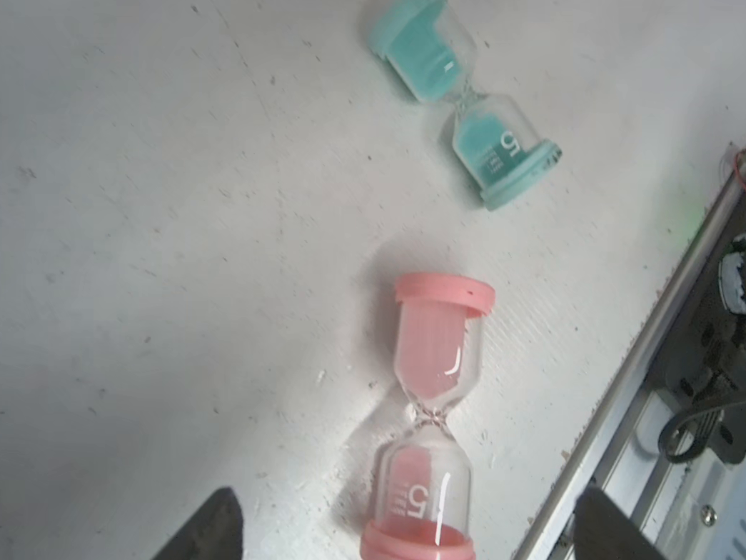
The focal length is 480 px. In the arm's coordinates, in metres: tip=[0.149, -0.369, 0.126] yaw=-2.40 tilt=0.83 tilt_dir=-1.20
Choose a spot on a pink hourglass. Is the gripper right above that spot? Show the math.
Pink hourglass: pixel (430, 431)
Going straight down, the gripper lands at: (270, 431)
Gap right in the image ≈ 0.062 m
Gap up in the image ≈ 0.001 m
Image right, in the arm's axes = (cos(yaw), sin(yaw)) = (cos(-2.40), sin(-2.40)) = (-0.737, -0.675)
Image up, in the arm's axes = (-sin(yaw), cos(yaw)) = (0.675, -0.737)
Move = gap right × image right + gap up × image up = 0.062 × (-0.737, -0.675) + 0.001 × (0.675, -0.737) = (-0.045, -0.043) m
Target = tip + move = (0.149, -0.369) + (-0.045, -0.043) = (0.104, -0.412) m
Length of the move = √((-0.045)² + (-0.043)²) = 0.062 m
Lined up (within 0.02 m)? 0.062 ≥ 0.02, so no
